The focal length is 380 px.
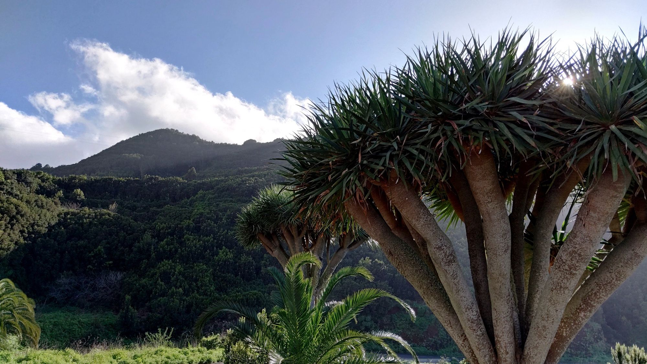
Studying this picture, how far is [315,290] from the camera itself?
11891 millimetres

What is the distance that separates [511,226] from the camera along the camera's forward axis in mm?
5047

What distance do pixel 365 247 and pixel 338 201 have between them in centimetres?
3047

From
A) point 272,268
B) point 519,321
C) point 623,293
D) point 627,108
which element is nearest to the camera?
point 627,108

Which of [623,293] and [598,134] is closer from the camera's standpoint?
[598,134]

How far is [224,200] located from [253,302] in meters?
13.8

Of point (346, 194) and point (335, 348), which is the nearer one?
point (346, 194)

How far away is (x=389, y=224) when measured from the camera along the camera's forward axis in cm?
537

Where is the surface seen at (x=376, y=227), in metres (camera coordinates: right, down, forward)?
(0.70, 0.60, 5.10)

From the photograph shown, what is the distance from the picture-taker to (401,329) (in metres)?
26.9

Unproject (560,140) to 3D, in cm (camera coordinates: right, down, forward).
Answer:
(232, -41, 374)

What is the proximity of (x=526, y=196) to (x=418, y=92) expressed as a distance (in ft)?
6.77

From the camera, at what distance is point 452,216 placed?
6.57 metres

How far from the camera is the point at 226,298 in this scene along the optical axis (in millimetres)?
23000

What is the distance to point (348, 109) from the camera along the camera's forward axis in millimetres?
5062

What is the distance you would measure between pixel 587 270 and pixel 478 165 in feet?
9.45

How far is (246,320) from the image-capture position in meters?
7.44

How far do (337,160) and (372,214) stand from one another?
36.7 inches

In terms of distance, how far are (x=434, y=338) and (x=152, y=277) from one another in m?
20.4

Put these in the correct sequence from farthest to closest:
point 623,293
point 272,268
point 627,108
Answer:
point 623,293, point 272,268, point 627,108

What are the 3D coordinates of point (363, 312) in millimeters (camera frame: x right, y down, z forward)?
(2927, 9529, 28016)

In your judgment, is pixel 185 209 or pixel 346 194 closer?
pixel 346 194

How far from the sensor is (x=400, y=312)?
1144 inches
